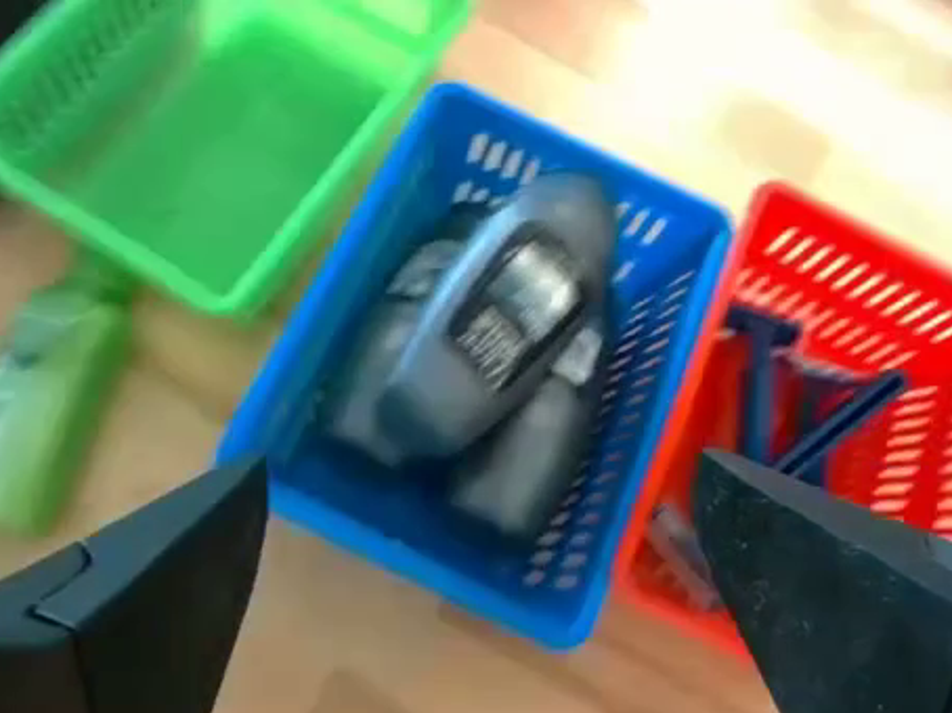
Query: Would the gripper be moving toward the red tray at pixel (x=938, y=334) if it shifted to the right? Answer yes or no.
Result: Yes
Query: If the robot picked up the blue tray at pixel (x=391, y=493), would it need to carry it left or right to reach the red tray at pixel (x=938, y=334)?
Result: right
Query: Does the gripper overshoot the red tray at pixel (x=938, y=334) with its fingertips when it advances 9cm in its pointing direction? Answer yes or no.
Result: No
